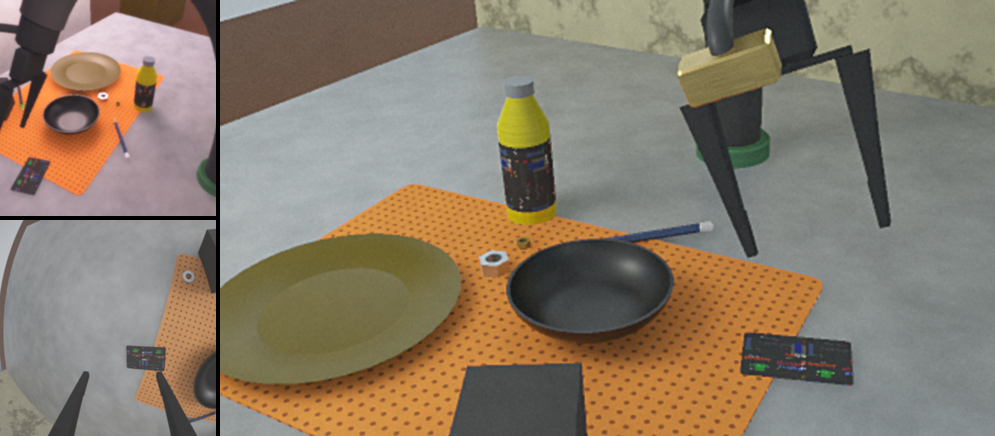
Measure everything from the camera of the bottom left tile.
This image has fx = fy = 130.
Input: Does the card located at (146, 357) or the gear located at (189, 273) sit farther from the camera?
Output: card
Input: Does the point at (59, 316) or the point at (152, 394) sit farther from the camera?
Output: point at (59, 316)
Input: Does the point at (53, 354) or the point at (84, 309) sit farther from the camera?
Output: point at (53, 354)
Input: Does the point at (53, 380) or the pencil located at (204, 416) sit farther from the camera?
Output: point at (53, 380)
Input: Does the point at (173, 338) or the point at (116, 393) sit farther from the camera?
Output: point at (116, 393)
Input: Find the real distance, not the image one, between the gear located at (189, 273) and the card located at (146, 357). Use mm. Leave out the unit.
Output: 195
